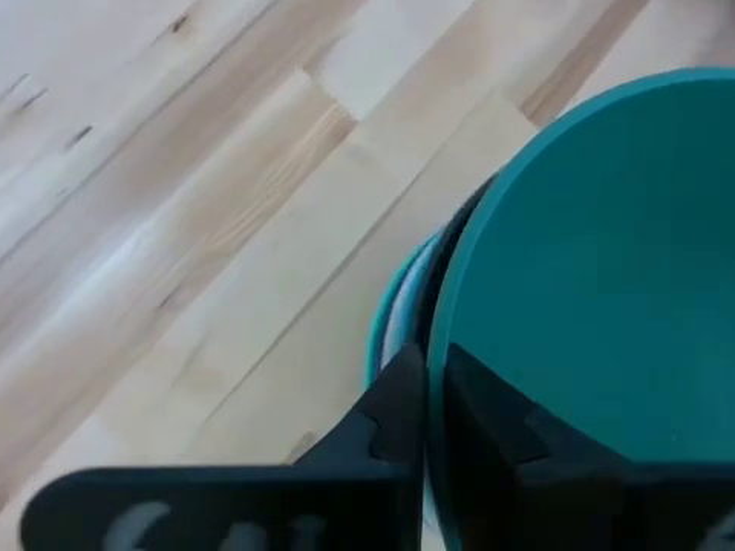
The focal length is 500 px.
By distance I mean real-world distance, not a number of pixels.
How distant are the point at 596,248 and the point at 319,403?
0.553ft

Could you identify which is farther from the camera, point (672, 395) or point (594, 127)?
point (672, 395)

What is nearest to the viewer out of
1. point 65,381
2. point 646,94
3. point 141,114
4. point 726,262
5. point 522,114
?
point 646,94

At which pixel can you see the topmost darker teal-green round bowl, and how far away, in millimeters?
(653,276), 146 millimeters

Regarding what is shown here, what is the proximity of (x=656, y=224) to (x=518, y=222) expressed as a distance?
0.047 m

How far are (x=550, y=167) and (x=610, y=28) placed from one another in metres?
0.280

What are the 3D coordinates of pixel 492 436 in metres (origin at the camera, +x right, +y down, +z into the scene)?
(0.017, 0.021, 0.065)

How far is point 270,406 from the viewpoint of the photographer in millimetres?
255

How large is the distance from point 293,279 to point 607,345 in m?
0.163

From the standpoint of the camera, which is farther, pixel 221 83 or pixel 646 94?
pixel 221 83

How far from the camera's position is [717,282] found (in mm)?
146

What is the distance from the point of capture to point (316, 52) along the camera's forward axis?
0.280 meters

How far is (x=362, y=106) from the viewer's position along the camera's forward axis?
0.283 meters

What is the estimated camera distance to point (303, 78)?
0.277 metres

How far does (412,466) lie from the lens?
6.0 centimetres

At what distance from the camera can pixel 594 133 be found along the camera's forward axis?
11.9cm

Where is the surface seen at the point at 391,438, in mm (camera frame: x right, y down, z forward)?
(3, 21, 64)

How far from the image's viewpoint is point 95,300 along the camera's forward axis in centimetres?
24.1
